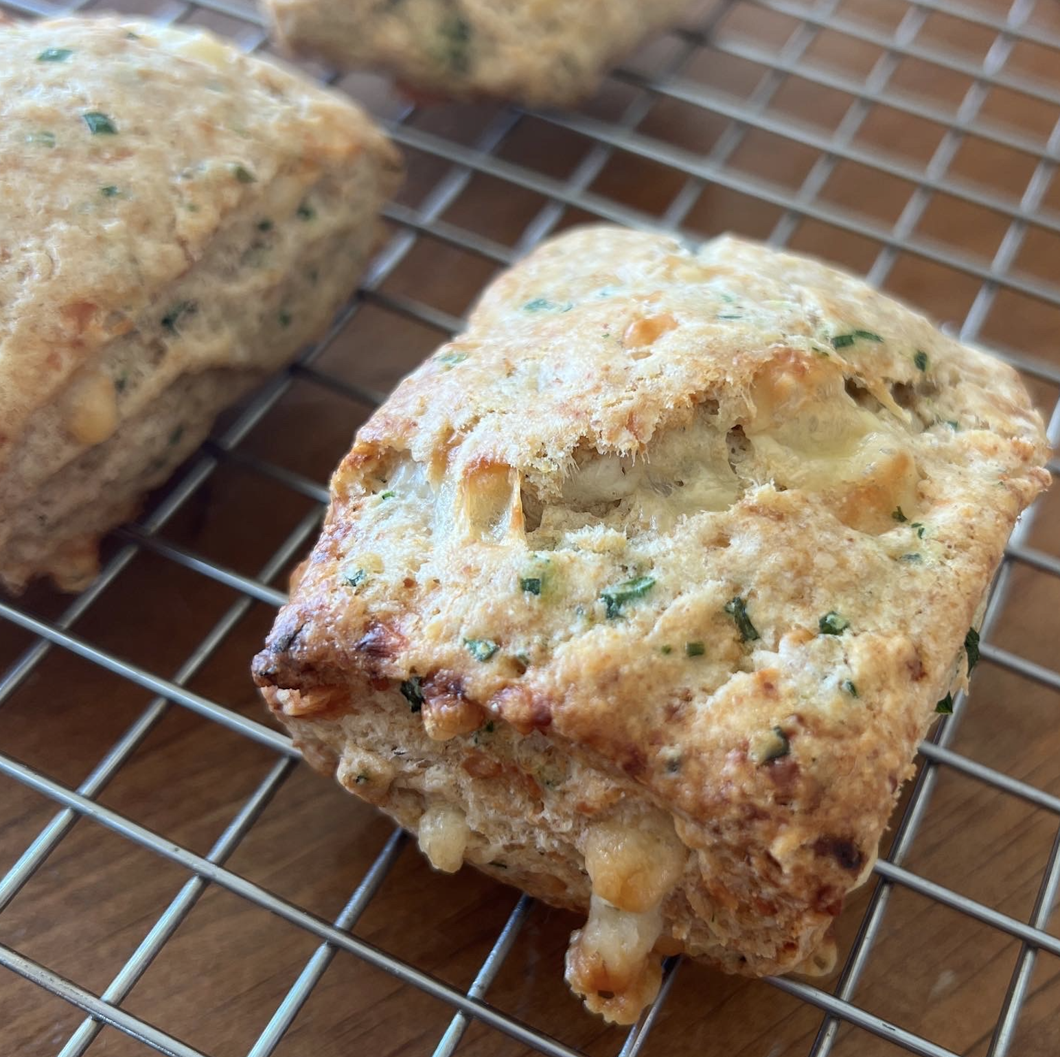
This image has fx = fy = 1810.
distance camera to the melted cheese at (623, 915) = 18 centimeters
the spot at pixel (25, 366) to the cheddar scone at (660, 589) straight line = 8 centimeters
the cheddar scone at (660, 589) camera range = 18 centimeters
